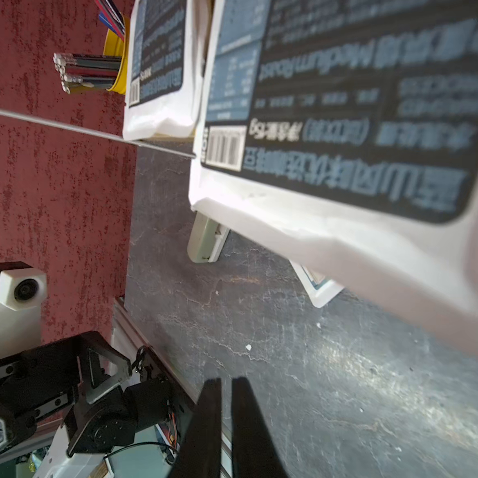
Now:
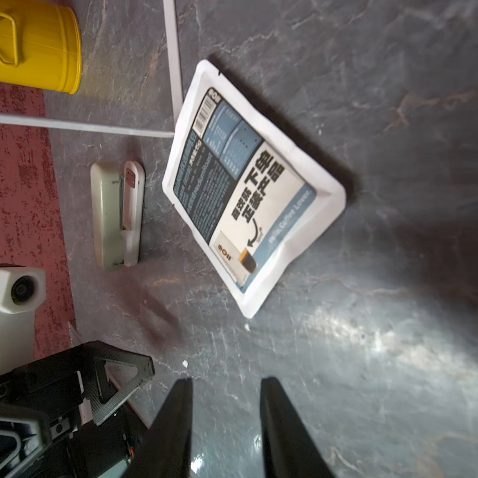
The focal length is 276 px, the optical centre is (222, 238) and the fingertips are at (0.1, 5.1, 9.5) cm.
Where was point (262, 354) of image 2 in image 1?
[328, 347]
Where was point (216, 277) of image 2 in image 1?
[297, 284]
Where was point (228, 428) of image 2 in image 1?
[281, 401]
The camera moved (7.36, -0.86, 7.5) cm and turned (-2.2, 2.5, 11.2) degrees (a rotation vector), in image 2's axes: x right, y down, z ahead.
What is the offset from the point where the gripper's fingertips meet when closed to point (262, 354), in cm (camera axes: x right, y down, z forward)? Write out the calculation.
Match in image 1: (328, 347)
Lens distortion: small
With the camera's turn undone = (328, 347) rotated by (2.2, -2.5, -11.2) degrees = (331, 313)
Shift in x = 331 - 262 = 69 px
Pixels from centre = 331 - 222 = 109 px
Depth = (focal length * move right - pixels from centre * move ahead) / shift = (276 * 7.36 - 109 * 7.5) / 69 = (2031.36 - 817.5) / 69 = 1213.86 / 69 = 17.6 cm
Right of the camera ≈ 2.6 cm
Down from the camera ≈ 6.9 cm
From the fingertips = (right, down, depth) - fingertips = (2.6, 6.9, 17.6) - (0.1, 5.1, 9.5) = (2.5, 1.8, 8.1) cm
Between the fingers? no
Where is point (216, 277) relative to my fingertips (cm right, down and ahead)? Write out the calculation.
Match in image 1: (297, 284)
Lens distortion: small
With the camera's turn undone = (297, 284) rotated by (2.2, -2.5, -11.2) degrees = (290, 259)
Shift in x = 290 - 216 = 74 px
Pixels from centre = 290 - 222 = 68 px
Depth = (focal length * move right - pixels from centre * move ahead) / shift = (276 * 7.36 - 68 * 7.5) / 74 = (2031.36 - 510) / 74 = 1521.36 / 74 = 20.6 cm
Right of the camera ≈ -0.4 cm
Down from the camera ≈ 2.7 cm
From the fingertips = (right, down, depth) - fingertips = (-0.4, 2.7, 20.6) - (0.1, 5.1, 9.5) = (-0.5, -2.4, 11.1) cm
Between the fingers? no
